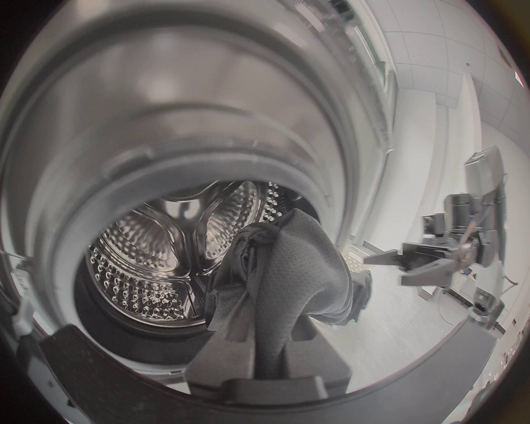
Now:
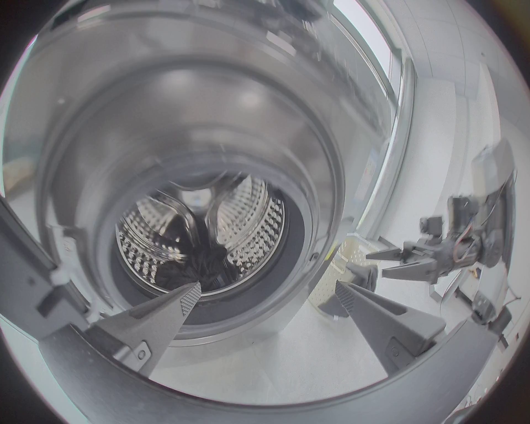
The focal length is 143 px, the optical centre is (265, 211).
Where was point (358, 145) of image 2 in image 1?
[370, 150]
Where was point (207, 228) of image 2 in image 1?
[195, 242]
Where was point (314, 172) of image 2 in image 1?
[335, 177]
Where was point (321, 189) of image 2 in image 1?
[337, 197]
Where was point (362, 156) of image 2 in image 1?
[371, 162]
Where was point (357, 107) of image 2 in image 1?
[373, 111]
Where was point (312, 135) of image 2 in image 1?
[338, 135]
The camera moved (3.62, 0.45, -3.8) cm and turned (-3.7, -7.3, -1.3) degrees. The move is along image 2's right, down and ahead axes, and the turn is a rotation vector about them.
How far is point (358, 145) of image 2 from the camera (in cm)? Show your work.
Match in image 1: (370, 150)
Lens distortion: too large to triangulate
Depth by eye ≈ 18.3 cm
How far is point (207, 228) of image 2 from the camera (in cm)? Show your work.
Match in image 1: (195, 242)
Lens distortion: small
With the camera's turn undone = (195, 242) rotated by (3.7, 7.3, 1.3) degrees = (216, 230)
Shift in x = 216 − 207 = 9 px, too small to triangulate
Depth by eye ≈ 45.2 cm
